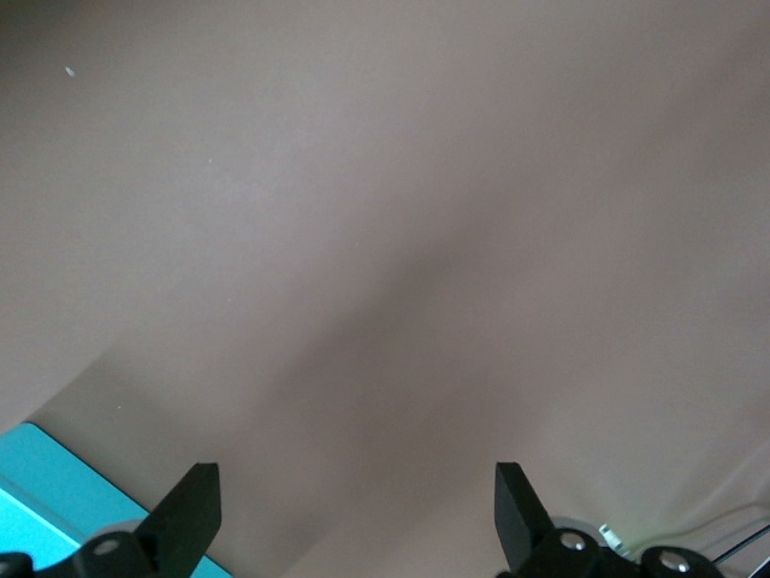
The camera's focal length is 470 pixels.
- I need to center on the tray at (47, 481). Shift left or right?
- Left.
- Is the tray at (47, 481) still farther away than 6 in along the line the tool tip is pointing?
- Yep.
